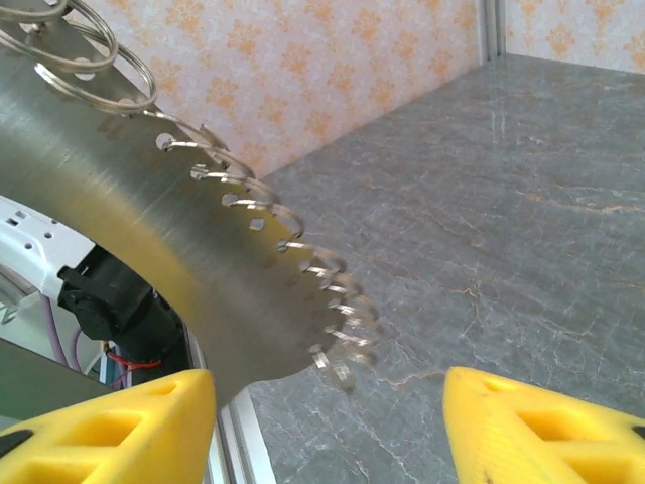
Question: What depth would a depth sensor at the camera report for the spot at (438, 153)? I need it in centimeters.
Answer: 60.3 cm

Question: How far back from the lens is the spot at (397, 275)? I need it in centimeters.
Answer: 44.4 cm

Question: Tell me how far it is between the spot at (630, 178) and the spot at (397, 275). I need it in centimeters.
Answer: 28.5 cm

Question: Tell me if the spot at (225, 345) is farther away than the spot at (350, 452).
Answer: No

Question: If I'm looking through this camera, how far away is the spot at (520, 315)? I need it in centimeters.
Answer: 36.0 cm

